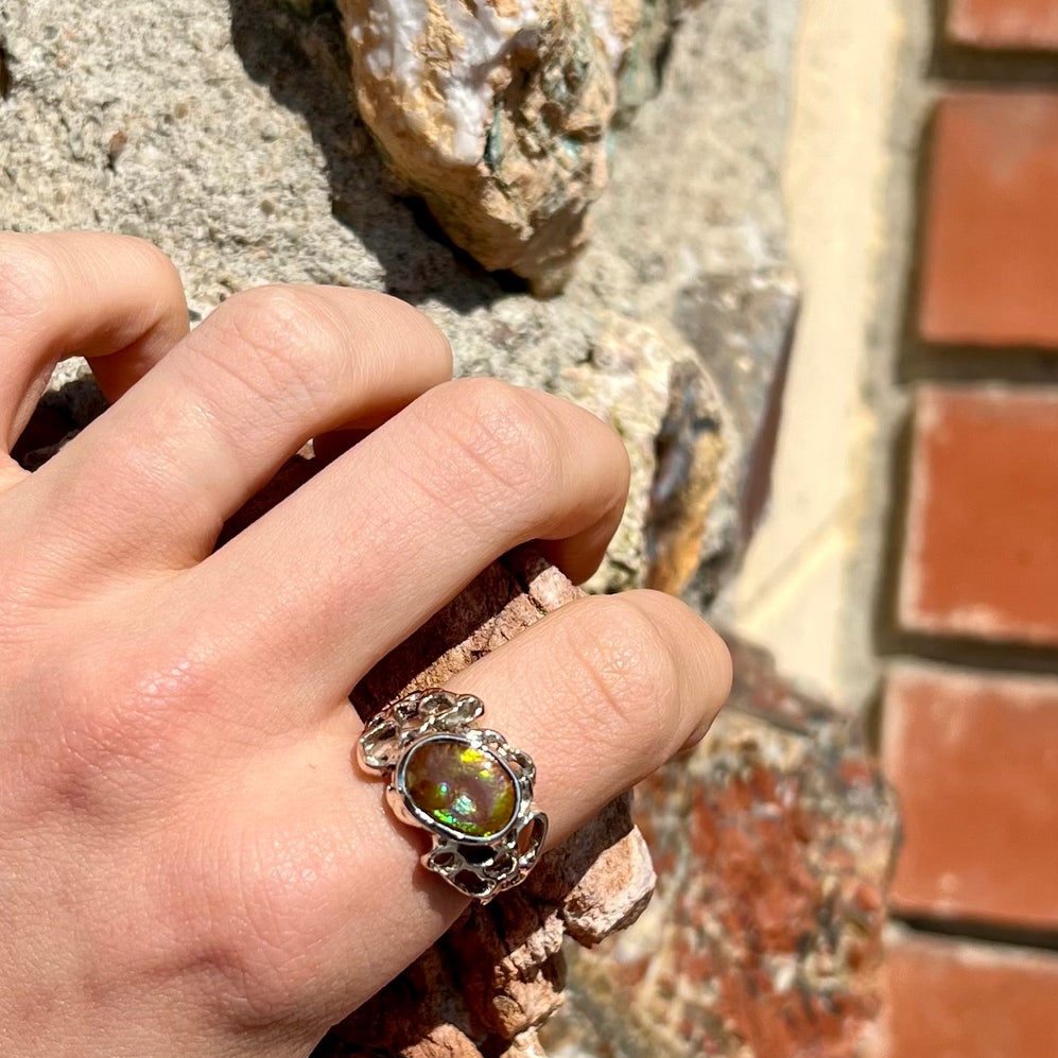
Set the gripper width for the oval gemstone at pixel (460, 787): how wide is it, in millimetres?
9

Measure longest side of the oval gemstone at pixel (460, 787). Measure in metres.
0.013

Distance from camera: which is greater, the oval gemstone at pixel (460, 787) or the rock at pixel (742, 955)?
rock

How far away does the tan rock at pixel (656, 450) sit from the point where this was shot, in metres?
0.308

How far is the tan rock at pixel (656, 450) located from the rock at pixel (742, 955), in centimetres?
7.7

